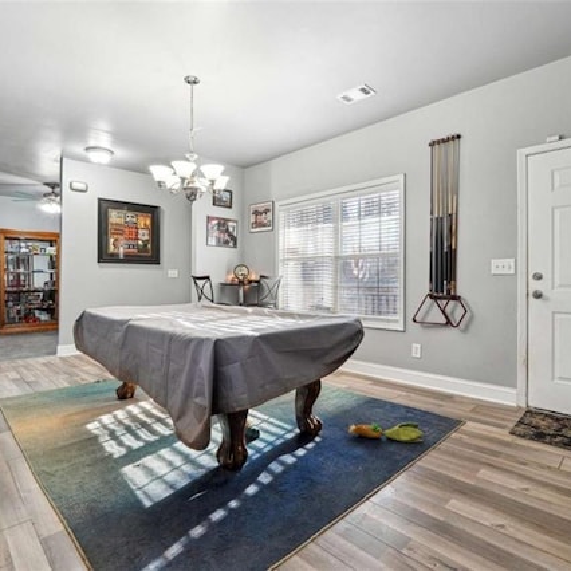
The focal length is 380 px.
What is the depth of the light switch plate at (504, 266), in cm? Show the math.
Opposite edges: (490, 266), (515, 266)
Actual size ≈ 20.3 cm
Size in the image = 515 - 490 = 25 px
Depth = focal length × actual size / size in the image = 380 × 20.3 / 25 = 308.6 cm
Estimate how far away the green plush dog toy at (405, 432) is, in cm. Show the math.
Opposite edges: (382, 433), (423, 433)
Actual size ≈ 24.6 cm
Size in the image = 423 - 382 = 41 px
Depth = focal length × actual size / size in the image = 380 × 24.6 / 41 = 228.0 cm
